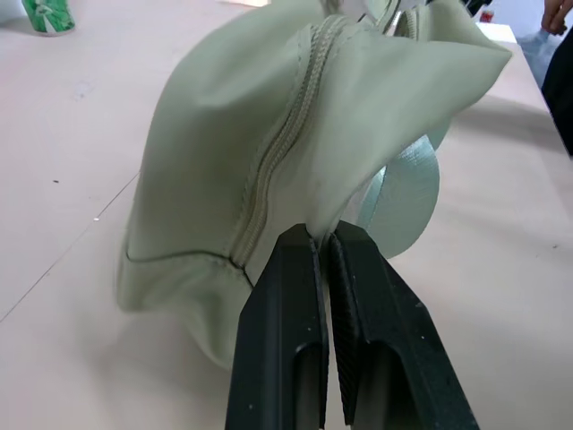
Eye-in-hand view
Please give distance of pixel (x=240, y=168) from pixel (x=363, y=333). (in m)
0.075 m.
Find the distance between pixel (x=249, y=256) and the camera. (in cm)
13.2 cm.
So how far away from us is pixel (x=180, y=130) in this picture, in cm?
11.1 cm.
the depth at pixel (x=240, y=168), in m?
0.120 m.
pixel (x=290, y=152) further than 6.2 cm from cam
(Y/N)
Y.
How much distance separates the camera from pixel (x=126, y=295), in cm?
16.2 cm.
